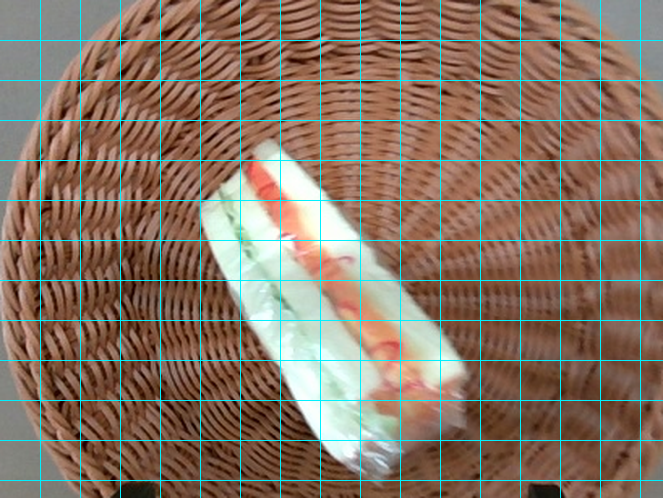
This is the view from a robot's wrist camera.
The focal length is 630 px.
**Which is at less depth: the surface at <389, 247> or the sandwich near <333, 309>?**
I'd say the sandwich near <333, 309>.

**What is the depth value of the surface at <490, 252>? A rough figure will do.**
Around 29 centimetres.

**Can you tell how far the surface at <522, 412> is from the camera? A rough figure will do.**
About 30 centimetres from the camera.

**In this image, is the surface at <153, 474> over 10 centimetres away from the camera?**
yes

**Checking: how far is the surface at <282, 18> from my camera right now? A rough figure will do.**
27 centimetres, roughly.

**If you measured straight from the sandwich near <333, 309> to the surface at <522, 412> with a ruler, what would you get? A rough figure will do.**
Estimated: 14 centimetres.

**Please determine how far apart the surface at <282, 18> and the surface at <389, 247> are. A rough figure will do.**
I'd say 11 centimetres.

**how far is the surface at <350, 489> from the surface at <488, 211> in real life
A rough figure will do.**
Close to 15 centimetres.

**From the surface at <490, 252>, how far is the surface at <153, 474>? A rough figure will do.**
Best guess: 19 centimetres.

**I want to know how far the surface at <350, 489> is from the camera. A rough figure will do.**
31 centimetres or so.

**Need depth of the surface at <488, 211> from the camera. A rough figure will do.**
Somewhere near 29 centimetres.

